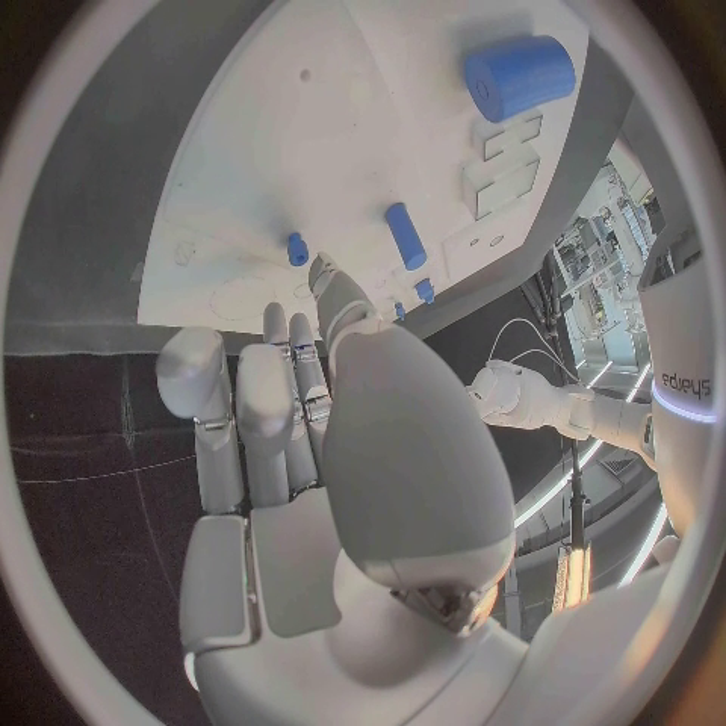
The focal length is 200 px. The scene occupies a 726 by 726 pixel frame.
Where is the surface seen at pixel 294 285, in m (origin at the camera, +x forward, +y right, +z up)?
(0.193, -0.062, 0.062)

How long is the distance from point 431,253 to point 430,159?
0.389 feet

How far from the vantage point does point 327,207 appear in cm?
12.7

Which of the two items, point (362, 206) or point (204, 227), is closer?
point (204, 227)

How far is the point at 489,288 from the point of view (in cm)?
47.2

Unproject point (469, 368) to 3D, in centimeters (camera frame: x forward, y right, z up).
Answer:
(69.9, 42.7, -1.5)

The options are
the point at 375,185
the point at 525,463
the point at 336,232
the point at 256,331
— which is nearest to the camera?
the point at 375,185

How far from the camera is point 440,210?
162 mm

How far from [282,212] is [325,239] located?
0.149 ft

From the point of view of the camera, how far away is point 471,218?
7.04 inches

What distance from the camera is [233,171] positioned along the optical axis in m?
0.078

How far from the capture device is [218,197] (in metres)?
0.086

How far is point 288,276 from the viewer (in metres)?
0.177

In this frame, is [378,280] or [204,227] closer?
[204,227]

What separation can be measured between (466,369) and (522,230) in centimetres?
53.0

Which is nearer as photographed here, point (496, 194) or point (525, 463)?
point (496, 194)

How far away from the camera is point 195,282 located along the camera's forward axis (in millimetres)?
131

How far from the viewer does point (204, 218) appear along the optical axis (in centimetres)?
9.1

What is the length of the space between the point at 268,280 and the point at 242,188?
0.282 ft

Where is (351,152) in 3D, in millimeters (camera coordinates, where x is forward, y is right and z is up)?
(95, -2, 99)

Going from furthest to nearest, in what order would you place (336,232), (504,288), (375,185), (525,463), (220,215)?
(525,463), (504,288), (336,232), (375,185), (220,215)

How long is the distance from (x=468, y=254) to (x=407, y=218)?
0.566ft

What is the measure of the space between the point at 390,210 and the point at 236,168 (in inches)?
4.09
